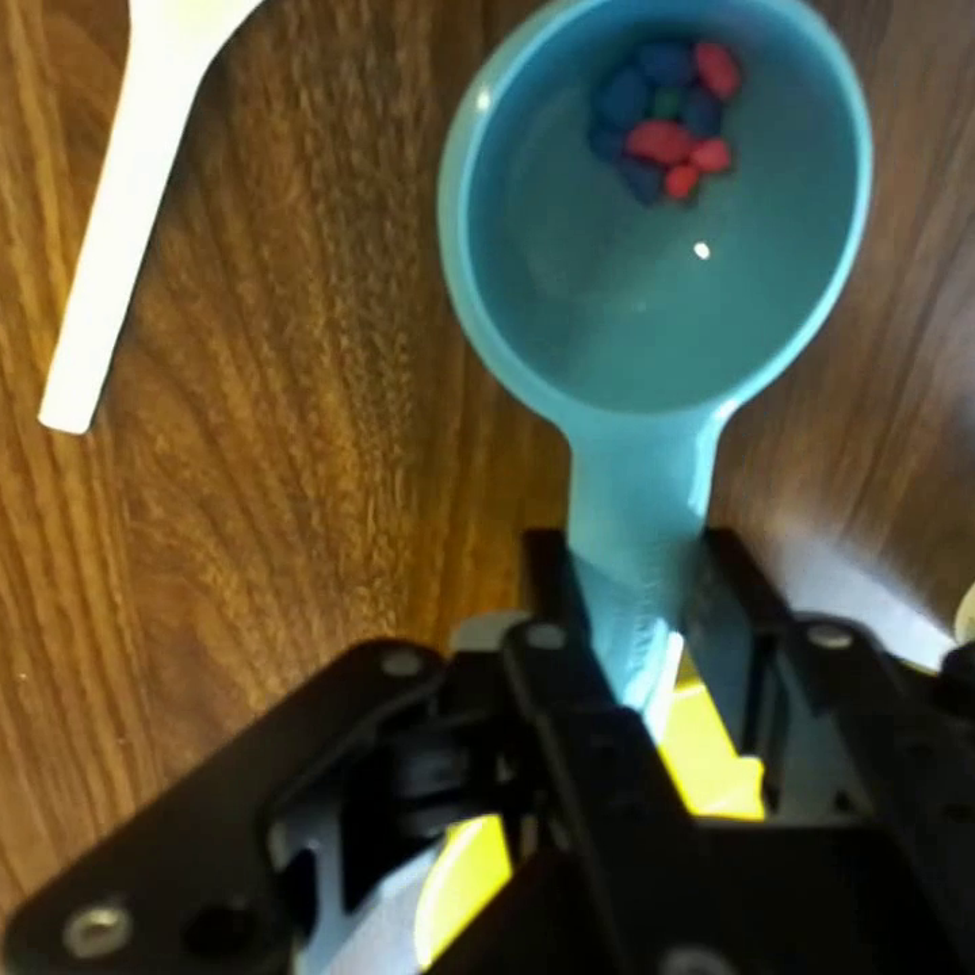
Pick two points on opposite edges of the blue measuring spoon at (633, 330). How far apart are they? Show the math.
Actual size ~ 5.4 cm
Endpoints: (440, 252), (767, 385)
Apparent size = sqrt((767 - 440)**2 + (385 - 252)**2) = 353 px
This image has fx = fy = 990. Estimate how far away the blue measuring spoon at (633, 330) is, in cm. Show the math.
Depth = focal length * actual size / apparent size = 990 * 5.4 / 353 = 15.1 cm
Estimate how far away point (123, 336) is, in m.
0.229
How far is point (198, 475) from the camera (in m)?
0.254
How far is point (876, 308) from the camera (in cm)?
26.6
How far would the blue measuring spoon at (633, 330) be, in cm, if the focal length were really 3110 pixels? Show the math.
Depth = focal length * actual size / apparent size = 3110 * 5.4 / 353 = 47.6 cm
